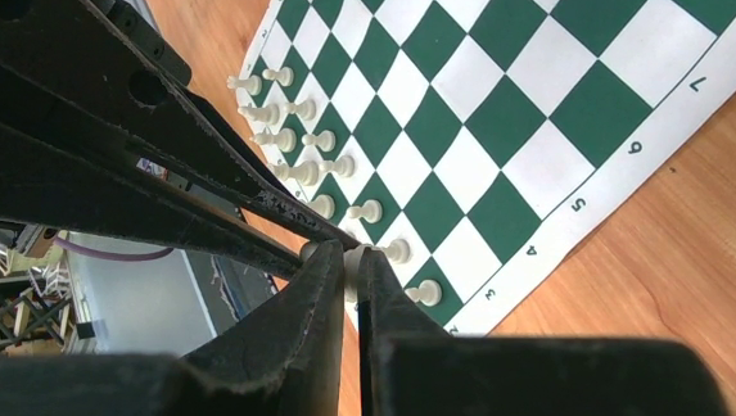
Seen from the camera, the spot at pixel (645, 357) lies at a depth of 34 mm.
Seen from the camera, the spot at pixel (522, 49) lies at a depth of 286 mm.
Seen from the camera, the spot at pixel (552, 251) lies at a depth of 275 mm.
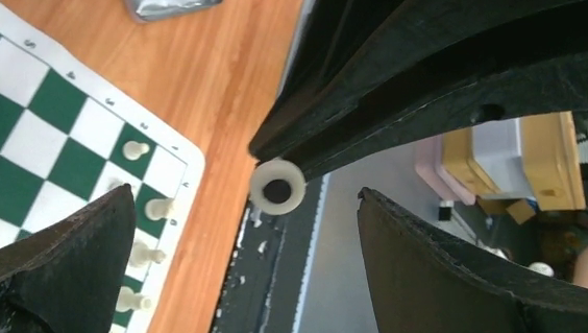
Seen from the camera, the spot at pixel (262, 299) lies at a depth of 486 mm.
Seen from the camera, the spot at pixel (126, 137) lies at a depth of 364 mm.
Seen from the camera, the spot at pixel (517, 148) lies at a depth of 731 mm.
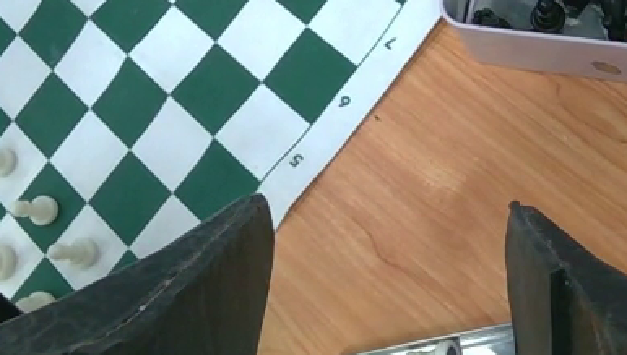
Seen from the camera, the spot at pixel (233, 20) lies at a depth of 374 mm.
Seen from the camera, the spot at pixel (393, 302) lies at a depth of 322 mm.
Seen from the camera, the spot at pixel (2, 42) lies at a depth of 435 mm.
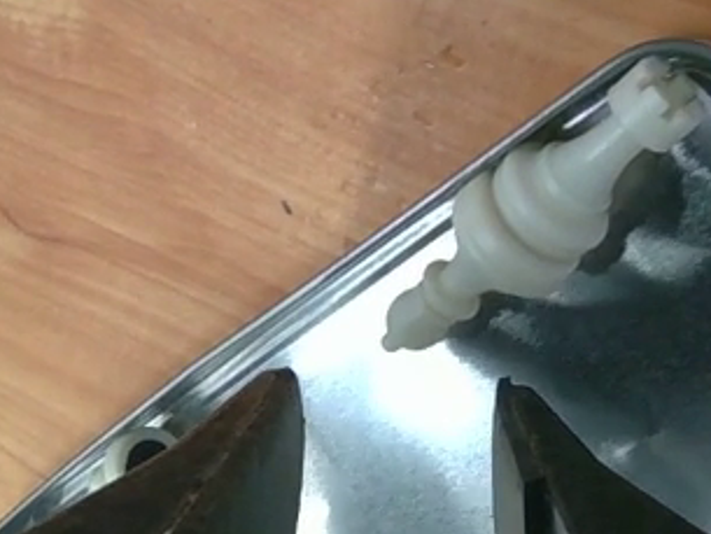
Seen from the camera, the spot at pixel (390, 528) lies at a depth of 180 mm.
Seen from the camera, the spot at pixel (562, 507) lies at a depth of 90 mm.
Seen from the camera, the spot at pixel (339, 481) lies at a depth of 181 mm.
